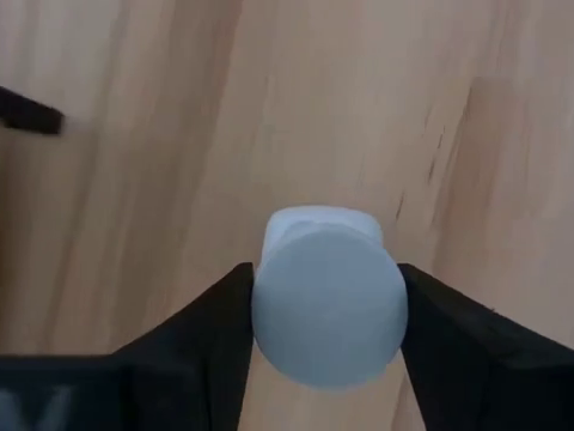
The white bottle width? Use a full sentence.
From the image, the width of the white bottle is estimated at 1.4 inches.

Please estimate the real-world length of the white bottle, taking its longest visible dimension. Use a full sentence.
The object referred to as the white bottle is roughly 2.0 inches long.

